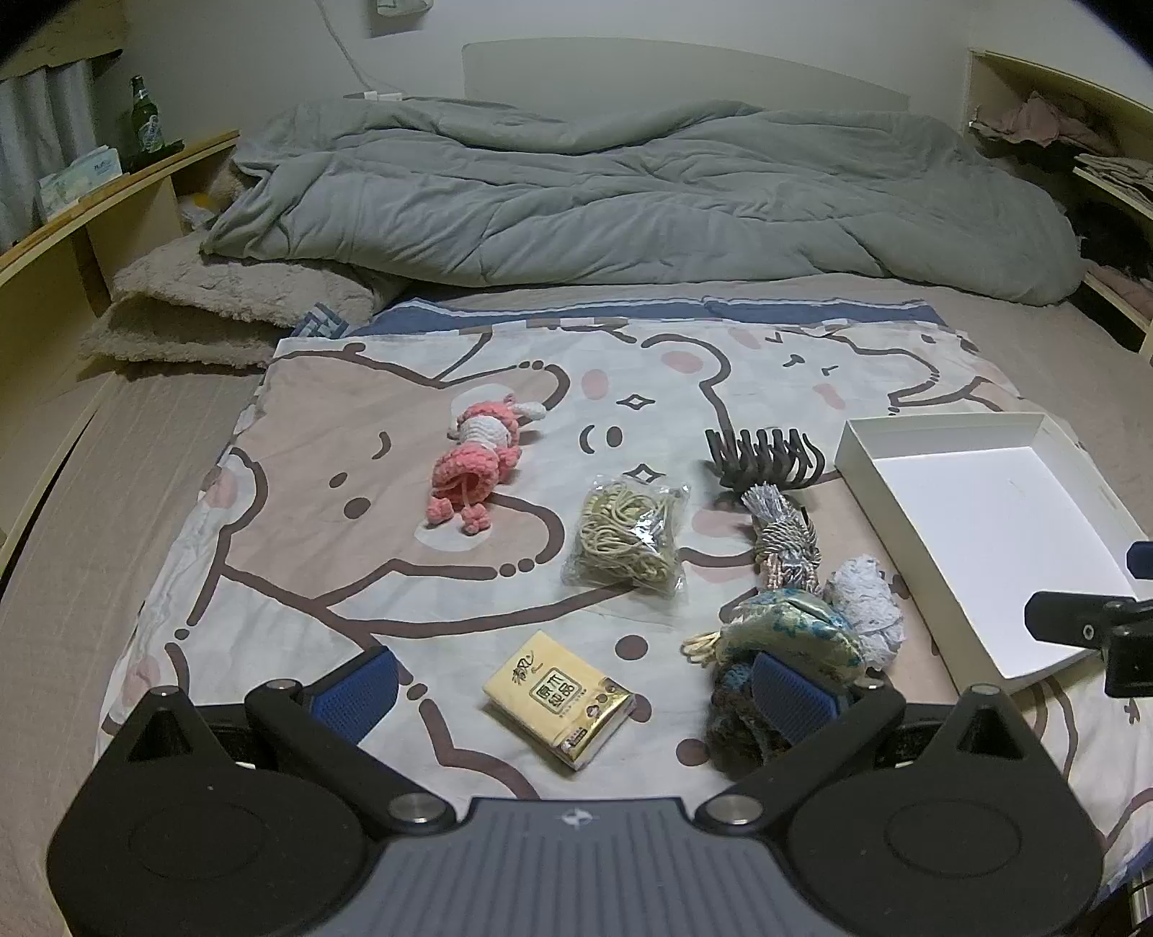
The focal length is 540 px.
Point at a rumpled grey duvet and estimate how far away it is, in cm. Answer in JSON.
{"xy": [612, 194], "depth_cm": 76.1}
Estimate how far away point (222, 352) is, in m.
0.605
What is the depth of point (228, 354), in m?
0.606
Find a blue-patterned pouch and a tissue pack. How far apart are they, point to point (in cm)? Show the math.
Blue-patterned pouch: at (793, 638), depth ≈ 26.1 cm
Tissue pack: at (558, 698), depth ≈ 29.6 cm
Offset in the image plane ≈ 13.0 cm
Depth offset = 29.6 - 26.1 = 3.5 cm
Total distance = sqrt(offset in the image plane^2 + depth offset^2) = sqrt(13.0^2 + 3.5^2) = 13.5 cm
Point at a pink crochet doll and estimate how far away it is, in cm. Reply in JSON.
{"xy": [479, 461], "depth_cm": 40.9}
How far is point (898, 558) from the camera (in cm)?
37.1
